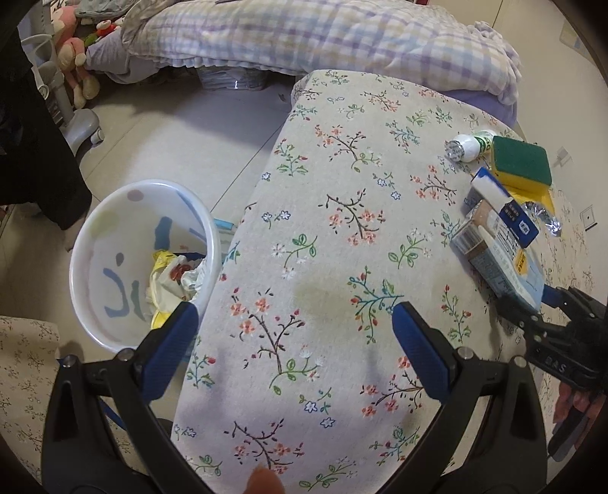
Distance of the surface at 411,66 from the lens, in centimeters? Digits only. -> 28.6
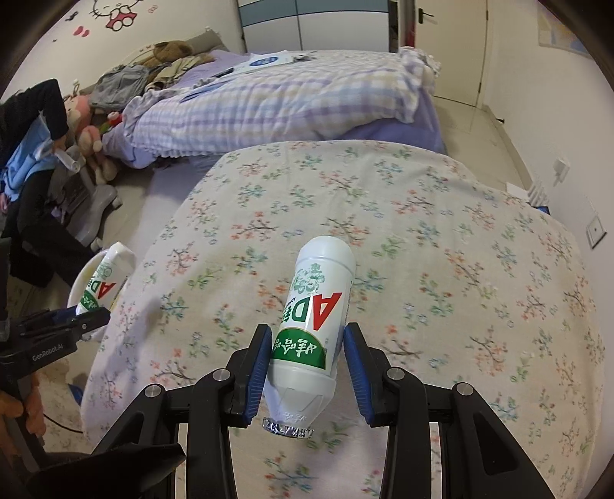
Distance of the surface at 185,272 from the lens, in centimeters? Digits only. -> 26.6
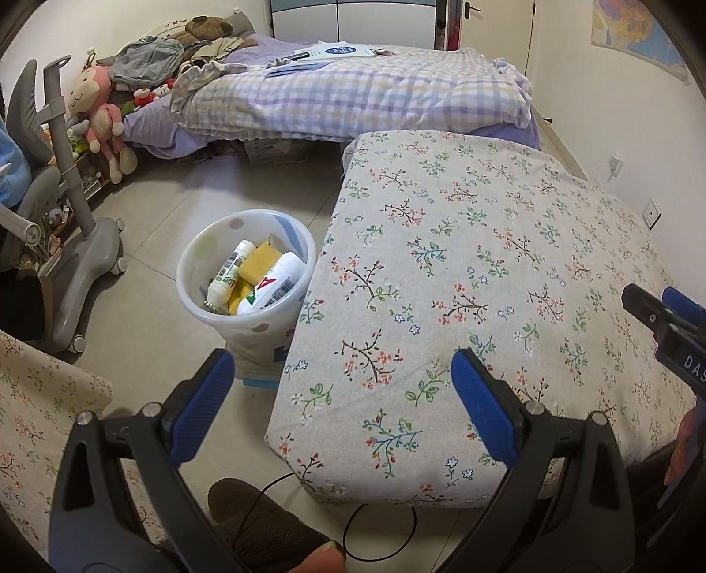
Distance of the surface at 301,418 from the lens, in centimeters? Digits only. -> 19.9
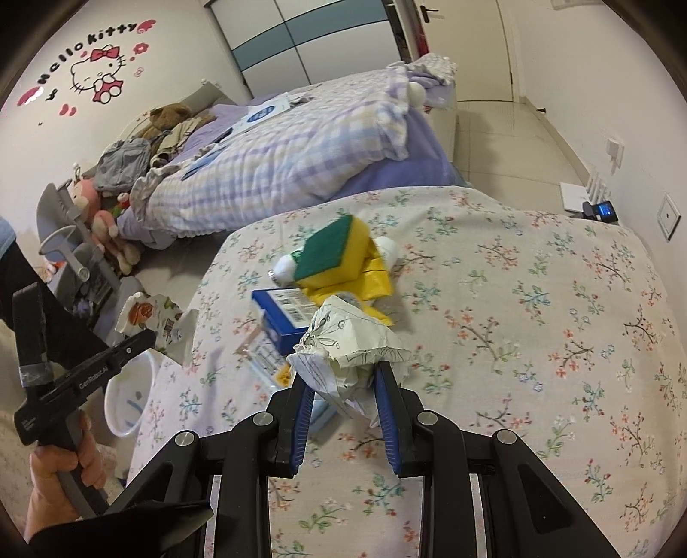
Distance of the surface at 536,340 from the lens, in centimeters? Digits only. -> 21.0
